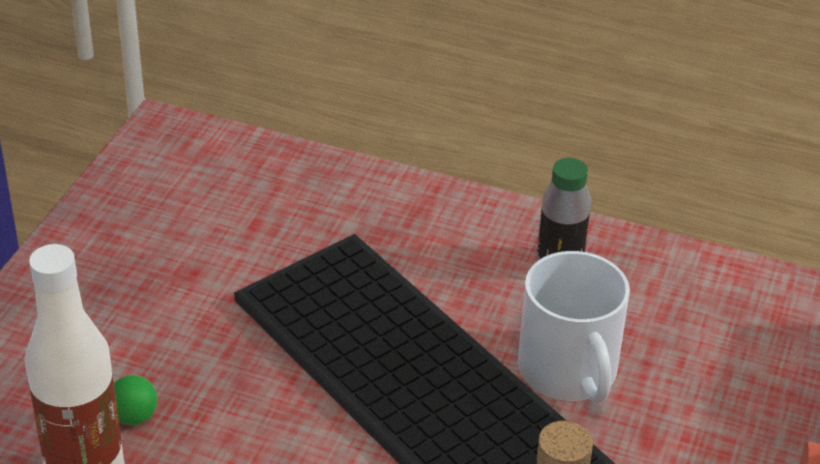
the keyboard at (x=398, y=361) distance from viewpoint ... 1.4 m.
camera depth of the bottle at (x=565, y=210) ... 1.4 m.
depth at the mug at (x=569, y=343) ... 1.3 m.
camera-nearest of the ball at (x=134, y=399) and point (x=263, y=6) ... The ball at (x=134, y=399).
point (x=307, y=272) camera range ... 1.4 m.
